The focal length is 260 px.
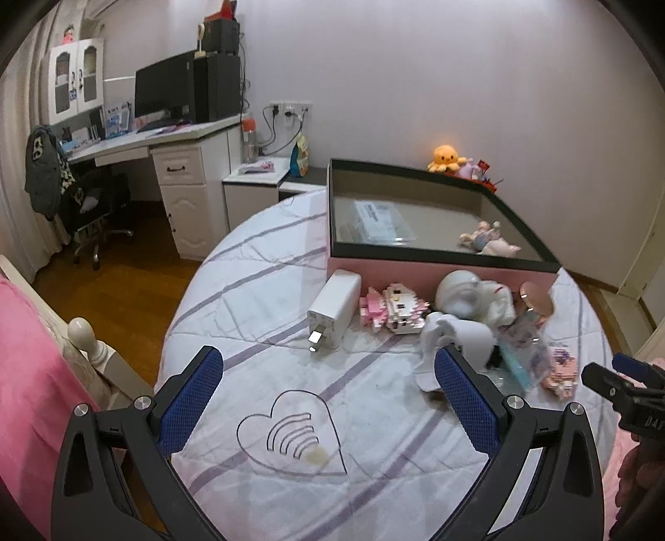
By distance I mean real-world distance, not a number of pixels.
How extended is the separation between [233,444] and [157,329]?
3.550 feet

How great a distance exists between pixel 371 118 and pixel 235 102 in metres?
0.737

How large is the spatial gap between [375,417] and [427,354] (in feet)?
0.207

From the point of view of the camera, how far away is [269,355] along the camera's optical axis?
17.5 cm

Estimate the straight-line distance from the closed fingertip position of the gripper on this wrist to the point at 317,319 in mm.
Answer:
43

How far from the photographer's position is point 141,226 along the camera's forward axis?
1542 mm

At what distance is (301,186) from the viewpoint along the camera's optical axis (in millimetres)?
1164

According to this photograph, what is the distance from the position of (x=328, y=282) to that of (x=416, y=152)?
1.356 metres

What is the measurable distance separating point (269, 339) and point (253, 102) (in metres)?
1.474

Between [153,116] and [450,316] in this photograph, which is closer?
[450,316]

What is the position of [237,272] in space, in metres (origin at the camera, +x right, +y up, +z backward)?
(-0.085, 0.001, -0.237)

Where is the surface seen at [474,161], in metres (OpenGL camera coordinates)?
(0.860, 0.648, -1.203)

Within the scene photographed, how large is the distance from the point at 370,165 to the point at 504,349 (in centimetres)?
31.6

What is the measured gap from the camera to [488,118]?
102.1cm

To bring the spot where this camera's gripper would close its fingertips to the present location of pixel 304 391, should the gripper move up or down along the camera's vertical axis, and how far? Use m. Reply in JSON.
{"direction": "down", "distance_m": 0.043}

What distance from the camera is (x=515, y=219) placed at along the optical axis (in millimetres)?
293

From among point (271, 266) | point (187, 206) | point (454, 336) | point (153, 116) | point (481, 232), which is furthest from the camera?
point (153, 116)

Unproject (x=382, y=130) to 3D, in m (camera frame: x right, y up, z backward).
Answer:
(0.307, 0.772, -1.207)

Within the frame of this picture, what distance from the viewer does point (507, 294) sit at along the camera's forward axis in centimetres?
17.5

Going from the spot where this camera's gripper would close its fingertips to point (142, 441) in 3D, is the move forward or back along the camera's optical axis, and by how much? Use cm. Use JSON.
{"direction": "back", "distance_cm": 8.7}

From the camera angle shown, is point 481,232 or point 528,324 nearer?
point 528,324

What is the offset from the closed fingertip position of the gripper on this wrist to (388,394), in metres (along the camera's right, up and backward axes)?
(0.043, -0.048, -0.027)

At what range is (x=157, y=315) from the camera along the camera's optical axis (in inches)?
39.42

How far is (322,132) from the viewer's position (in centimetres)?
126.4

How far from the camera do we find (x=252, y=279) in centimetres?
23.2

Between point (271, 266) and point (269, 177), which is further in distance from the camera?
point (269, 177)

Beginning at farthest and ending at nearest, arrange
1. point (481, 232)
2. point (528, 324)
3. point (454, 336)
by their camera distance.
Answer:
point (481, 232) → point (528, 324) → point (454, 336)
